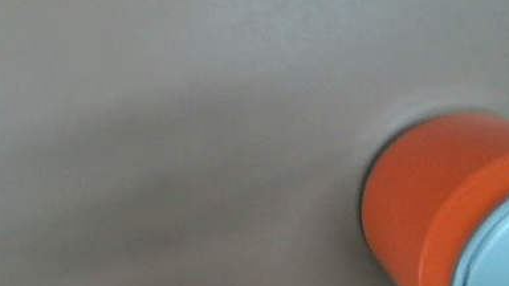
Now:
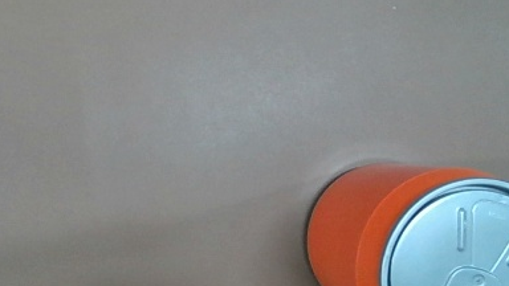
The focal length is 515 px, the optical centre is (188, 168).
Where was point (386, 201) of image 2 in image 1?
[460, 196]
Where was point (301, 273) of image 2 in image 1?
[357, 248]
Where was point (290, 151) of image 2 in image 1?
[337, 106]
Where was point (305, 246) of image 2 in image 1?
[361, 218]
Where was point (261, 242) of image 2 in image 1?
[307, 217]
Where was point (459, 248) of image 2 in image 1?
out of view
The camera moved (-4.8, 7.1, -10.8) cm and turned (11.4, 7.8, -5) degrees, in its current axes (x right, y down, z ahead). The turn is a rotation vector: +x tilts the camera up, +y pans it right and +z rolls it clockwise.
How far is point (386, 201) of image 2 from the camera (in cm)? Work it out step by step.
In image 1: (460, 196)
Lens distortion: small
With the camera's turn undone = (460, 196) rotated by (-11.4, -7.8, 5) degrees = (376, 317)
Parallax in y = 317 - 201 = 116 px
Pixels from centre = 317 - 168 = 149 px
Depth = (focal length * move down - pixels from centre * move ahead) / parallax = (515 * 7.1 - 149 * (-10.8)) / 116 = (3656.5 - (-1609.2)) / 116 = 5265.7 / 116 = 45.4 cm
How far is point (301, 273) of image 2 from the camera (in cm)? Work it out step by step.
In image 1: (357, 248)
Lens distortion: small
With the camera's turn undone = (357, 248) rotated by (-11.4, -7.8, 5) degrees = (277, 365)
Parallax in y = 365 - 273 = 92 px
Pixels from centre = 365 - 168 = 197 px
Depth = (focal length * move down - pixels from centre * move ahead) / parallax = (515 * 7.1 - 197 * (-10.8)) / 92 = (3656.5 - (-2127.6)) / 92 = 5784.1 / 92 = 62.9 cm
